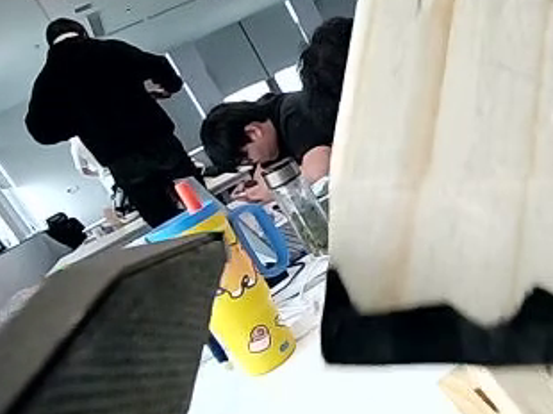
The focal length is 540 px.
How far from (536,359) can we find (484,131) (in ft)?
0.130

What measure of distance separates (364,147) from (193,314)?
41mm

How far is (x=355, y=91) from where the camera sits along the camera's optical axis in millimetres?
102

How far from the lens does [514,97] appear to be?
0.293 feet

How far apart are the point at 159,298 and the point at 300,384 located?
1.743ft

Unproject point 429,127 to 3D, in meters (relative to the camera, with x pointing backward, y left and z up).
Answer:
(-0.092, -0.027, 0.014)

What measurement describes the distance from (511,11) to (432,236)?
4.7cm

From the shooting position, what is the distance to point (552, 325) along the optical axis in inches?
3.19

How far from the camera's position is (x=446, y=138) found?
0.090 meters

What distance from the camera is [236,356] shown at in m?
0.667

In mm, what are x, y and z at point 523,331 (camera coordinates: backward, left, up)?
(-81, -40, -20)

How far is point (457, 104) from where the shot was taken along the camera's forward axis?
92 mm

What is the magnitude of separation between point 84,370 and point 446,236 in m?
0.054

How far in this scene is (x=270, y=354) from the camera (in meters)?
0.655

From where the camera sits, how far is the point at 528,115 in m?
0.088

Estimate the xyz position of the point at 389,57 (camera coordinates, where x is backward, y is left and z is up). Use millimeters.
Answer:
(-100, -21, 28)

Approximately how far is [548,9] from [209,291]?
0.081 m

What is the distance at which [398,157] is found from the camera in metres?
0.093
